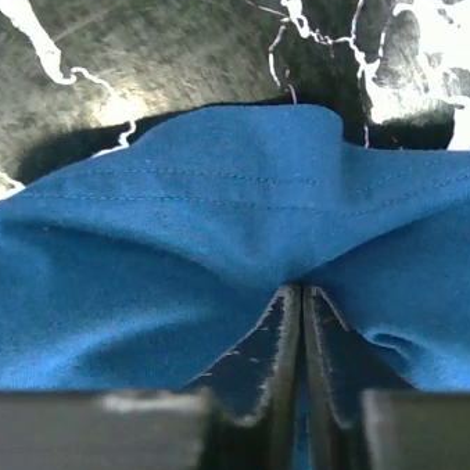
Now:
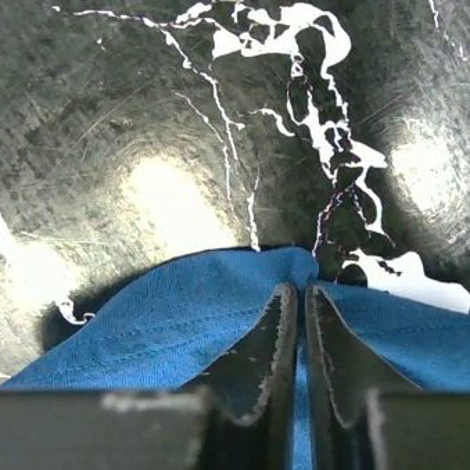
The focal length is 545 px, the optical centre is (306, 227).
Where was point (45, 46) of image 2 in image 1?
out of view
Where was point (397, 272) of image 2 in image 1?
[457, 24]
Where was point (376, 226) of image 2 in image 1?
out of view
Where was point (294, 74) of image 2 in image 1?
out of view
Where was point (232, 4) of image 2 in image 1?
out of view
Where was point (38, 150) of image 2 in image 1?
out of view
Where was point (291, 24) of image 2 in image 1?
out of view
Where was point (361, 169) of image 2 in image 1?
out of view
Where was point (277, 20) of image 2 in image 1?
out of view
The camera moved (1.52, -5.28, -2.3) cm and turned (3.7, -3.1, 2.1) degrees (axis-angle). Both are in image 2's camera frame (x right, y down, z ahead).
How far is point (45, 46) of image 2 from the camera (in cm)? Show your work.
Same point in image 1: out of view, so can't triangulate
Depth by eye ≈ 12.5 cm
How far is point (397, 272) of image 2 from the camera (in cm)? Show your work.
Same point in image 1: (457, 24)
Lens distortion: small
Without the rotation = (457, 24) rotated by (-3.7, 3.1, -2.1) degrees = (479, 54)
Parallax in y = 54 - 272 = -218 px
Pixels from centre = 54 - 227 = -173 px
Depth = (focal length × move down - pixels from centre × move ahead) / parallax = (545 × (-5.28) - (-173) × (-2.3)) / (-218) = (-2877.6 - 397.9) / (-218) = -3275.5 / (-218) = 15.0 cm
